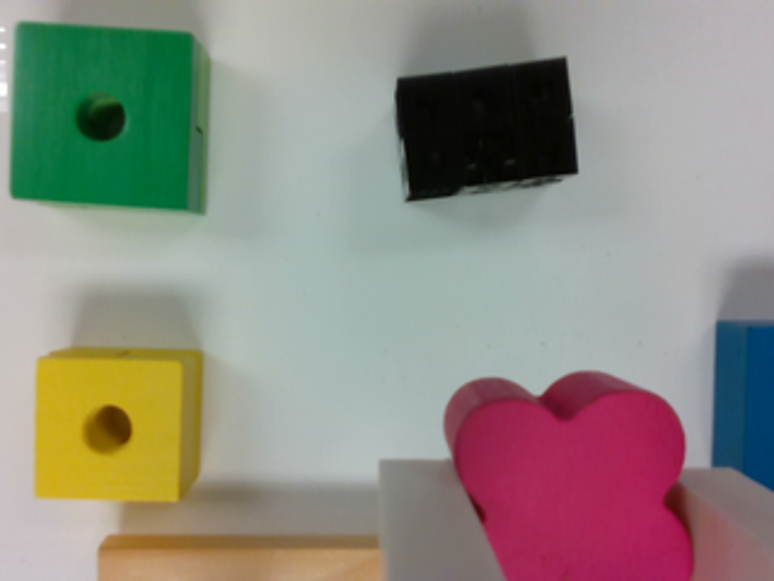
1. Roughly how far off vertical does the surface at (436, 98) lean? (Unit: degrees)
80
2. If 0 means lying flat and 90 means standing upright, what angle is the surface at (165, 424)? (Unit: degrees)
2
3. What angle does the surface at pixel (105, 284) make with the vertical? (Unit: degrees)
90
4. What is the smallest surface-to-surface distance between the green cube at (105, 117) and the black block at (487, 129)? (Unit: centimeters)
6.9
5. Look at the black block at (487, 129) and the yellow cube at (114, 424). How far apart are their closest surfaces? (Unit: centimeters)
9.6
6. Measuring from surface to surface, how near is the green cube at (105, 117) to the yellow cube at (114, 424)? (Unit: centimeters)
5.1
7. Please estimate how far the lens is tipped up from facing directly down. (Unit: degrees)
3
